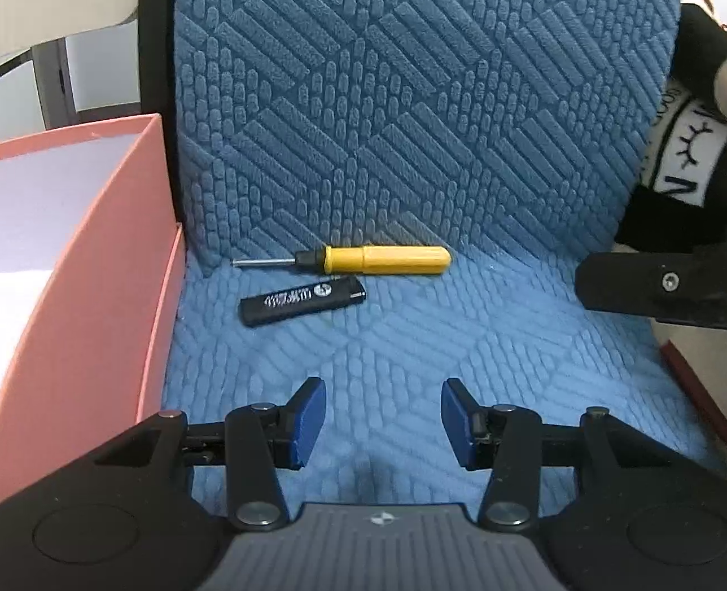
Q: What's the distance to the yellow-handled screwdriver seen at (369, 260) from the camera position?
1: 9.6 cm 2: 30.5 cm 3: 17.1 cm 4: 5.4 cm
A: 2
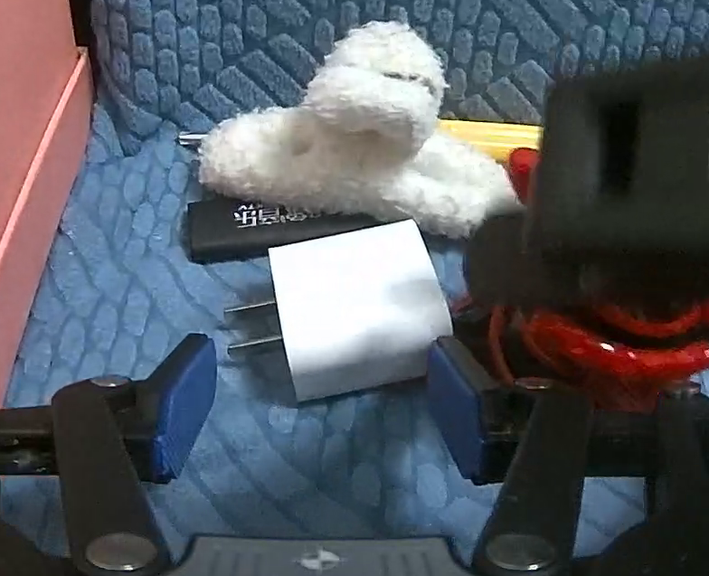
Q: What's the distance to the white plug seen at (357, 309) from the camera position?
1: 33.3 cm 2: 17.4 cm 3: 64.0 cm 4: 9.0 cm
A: 2
